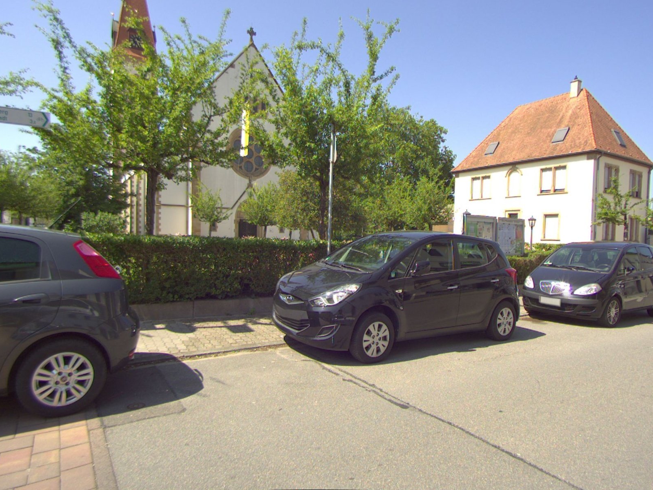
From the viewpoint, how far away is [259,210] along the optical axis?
30353mm

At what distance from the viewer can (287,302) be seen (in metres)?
5.21

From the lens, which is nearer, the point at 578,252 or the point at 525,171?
the point at 578,252

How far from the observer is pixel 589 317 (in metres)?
8.29

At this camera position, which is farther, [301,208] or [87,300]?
[301,208]

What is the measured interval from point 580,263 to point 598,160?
26.4 meters

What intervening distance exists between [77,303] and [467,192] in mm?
37536

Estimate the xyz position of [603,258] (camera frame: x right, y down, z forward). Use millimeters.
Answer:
(6857, 324, 10070)

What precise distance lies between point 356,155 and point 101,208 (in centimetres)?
3479

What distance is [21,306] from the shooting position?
2945mm

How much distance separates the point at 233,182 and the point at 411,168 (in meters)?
28.9

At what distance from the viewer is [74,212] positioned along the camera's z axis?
34.9 meters

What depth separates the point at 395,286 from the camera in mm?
5180

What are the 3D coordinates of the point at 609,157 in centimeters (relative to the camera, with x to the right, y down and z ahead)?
(2109, -631, 3044)

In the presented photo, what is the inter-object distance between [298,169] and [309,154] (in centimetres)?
95

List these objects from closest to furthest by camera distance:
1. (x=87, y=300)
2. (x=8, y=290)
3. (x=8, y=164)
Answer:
(x=8, y=290)
(x=87, y=300)
(x=8, y=164)

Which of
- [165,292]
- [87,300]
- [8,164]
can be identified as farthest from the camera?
[8,164]

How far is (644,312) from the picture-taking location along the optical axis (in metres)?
9.19

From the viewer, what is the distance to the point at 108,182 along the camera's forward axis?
36.3 meters

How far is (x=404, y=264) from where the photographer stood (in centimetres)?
525

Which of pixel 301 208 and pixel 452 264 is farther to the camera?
pixel 301 208

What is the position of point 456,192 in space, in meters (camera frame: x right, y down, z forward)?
(12.30, -4.76, 38.26)

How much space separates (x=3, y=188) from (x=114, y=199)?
21.3 m
